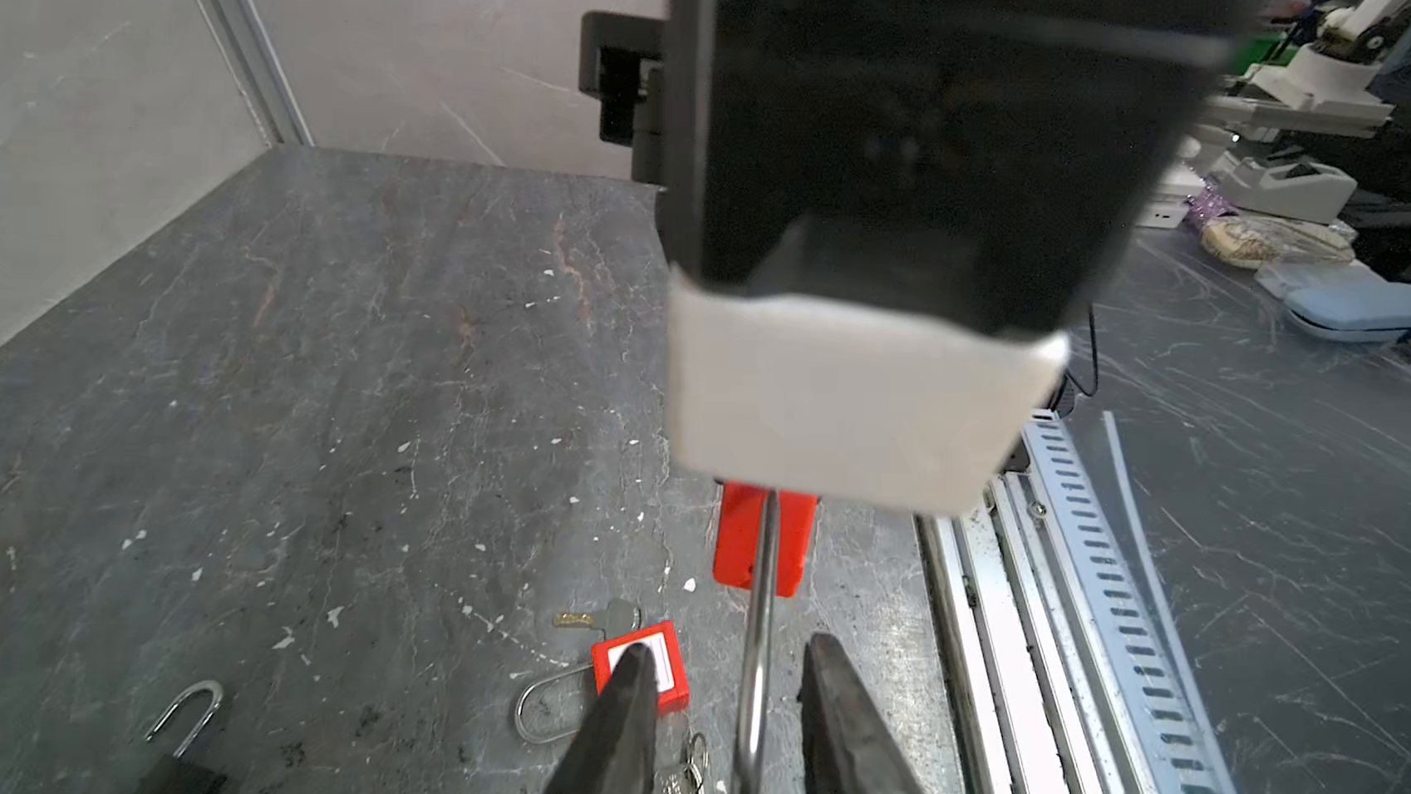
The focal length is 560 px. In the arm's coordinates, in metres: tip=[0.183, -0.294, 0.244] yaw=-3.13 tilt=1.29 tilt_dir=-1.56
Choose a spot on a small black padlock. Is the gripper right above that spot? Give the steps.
Small black padlock: pixel (179, 786)
Where the gripper would land: (723, 691)
Offset right in the picture ≈ -0.245 m
Offset up in the picture ≈ 0.032 m (measured in the arm's xy plane; from this camera angle, the point appears below the landing spot)
Picture right, in the arm's axes = (cos(yaw), sin(yaw)) = (cos(-3.13), sin(-3.13)) = (-1.000, -0.012)
Picture up, in the arm's axes = (-sin(yaw), cos(yaw)) = (0.012, -1.000)
Move = offset right × picture right + offset up × picture up = -0.245 × (-1.000, -0.012) + 0.032 × (0.012, -1.000) = (0.245, -0.029) m
Goal = tip + move = (0.183, -0.294) + (0.245, -0.029) = (0.428, -0.323) m
Distance to move = √(0.245² + (-0.029)²) = 0.247 m
Lined up (within 0.02 m)? 0.247 ≥ 0.02, so no
